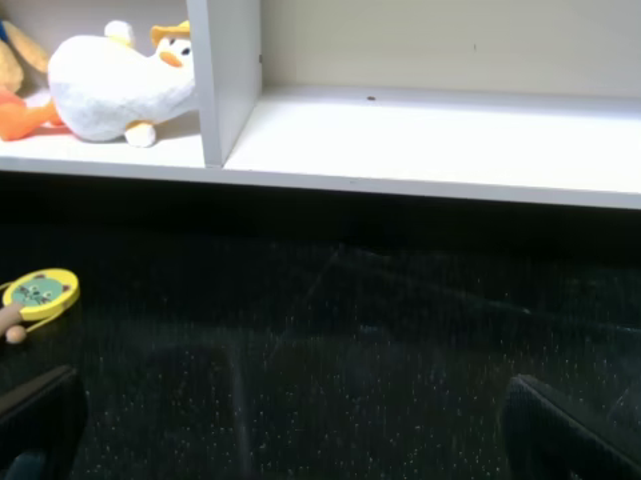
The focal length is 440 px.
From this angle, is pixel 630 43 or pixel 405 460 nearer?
pixel 405 460

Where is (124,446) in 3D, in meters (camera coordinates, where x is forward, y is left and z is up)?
(0.232, 0.108, -0.113)

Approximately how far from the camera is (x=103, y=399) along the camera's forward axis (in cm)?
25.4

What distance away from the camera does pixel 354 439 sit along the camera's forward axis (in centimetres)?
24.4

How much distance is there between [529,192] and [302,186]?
155mm

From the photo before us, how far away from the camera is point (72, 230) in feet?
1.277

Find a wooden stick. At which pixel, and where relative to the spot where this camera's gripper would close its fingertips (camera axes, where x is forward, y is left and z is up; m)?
(7, 318), offset (0.184, 0.208, -0.022)

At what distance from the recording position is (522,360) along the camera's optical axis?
0.295m

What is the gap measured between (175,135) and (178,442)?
0.746ft

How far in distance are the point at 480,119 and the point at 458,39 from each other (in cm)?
8.9

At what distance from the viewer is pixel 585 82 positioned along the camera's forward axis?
0.440m

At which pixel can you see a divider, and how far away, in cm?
[226, 80], 31.4 cm

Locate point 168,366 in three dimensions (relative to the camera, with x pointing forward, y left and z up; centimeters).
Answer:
(27.6, 9.8, -8.2)

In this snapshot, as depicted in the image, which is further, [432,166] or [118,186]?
[118,186]

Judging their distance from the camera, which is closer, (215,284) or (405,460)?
(405,460)

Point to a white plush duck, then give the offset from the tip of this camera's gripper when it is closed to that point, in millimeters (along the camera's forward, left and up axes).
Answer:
[116,87], offset (201, 138, 139)

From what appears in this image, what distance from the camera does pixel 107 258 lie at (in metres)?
0.360

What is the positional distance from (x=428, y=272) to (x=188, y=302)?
0.192 metres

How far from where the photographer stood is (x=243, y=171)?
307 millimetres

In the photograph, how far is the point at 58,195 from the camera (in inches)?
17.02
